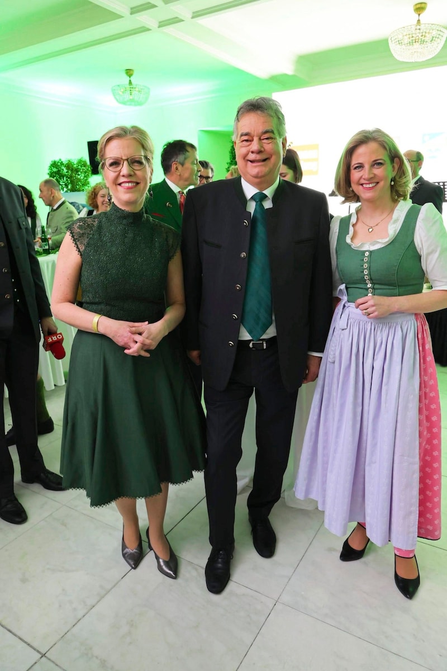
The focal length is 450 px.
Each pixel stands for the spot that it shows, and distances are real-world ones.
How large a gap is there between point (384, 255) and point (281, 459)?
926 millimetres

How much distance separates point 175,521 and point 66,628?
67cm

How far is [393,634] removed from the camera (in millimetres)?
1573

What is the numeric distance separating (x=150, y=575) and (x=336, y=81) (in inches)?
267

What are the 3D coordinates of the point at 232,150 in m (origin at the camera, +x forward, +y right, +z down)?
(6.63, 0.13, -2.72)

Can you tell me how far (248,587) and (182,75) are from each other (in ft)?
24.9

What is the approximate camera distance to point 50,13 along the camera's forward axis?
5086mm

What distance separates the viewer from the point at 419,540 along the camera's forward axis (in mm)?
2057

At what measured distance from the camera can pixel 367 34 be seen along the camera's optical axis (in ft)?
18.6

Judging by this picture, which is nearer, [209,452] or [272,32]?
[209,452]

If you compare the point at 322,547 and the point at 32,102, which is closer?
the point at 322,547

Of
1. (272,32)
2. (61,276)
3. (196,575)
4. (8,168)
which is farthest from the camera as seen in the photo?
(8,168)

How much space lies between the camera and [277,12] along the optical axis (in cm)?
496

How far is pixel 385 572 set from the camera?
1.85 meters

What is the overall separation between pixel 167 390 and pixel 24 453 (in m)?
1.24

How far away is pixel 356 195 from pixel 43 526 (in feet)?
6.67

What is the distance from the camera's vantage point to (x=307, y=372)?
1.85 meters

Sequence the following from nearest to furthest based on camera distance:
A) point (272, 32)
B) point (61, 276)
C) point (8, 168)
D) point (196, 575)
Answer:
point (61, 276)
point (196, 575)
point (272, 32)
point (8, 168)

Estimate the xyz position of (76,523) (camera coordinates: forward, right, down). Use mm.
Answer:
(2180, -710, 905)

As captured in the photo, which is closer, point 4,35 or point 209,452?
point 209,452

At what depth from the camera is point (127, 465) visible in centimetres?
161

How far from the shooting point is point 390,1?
4.75 meters

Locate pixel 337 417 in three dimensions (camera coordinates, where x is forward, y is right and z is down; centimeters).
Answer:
(170, 43, 31)
